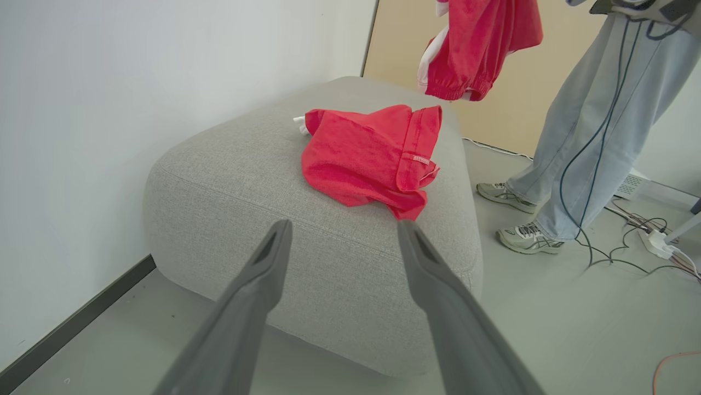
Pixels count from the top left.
whats closer to the camera the spot at (389, 79) or the person at (591, 110)
The person at (591, 110).
Can you tell if the beige panel at (510, 110) is more than 230 centimeters away from the camera?
No.
Which would the camera see as farther away: the spot at (104, 263) or the spot at (220, 244)?
The spot at (104, 263).
